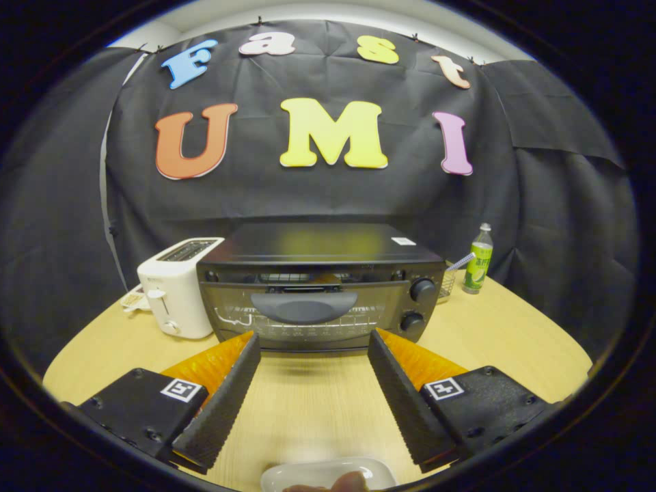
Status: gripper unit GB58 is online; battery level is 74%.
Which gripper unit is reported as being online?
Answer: The gripper unit reported as online is GB58.
Depth of the toaster oven seen at x=318, y=287 from the viewer (mm)? Return JSON.
Answer: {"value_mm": 240}
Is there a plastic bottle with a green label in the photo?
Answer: Yes, there is.
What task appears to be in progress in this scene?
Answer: Apparently, using a toaster oven.
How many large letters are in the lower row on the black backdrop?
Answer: Three letters.
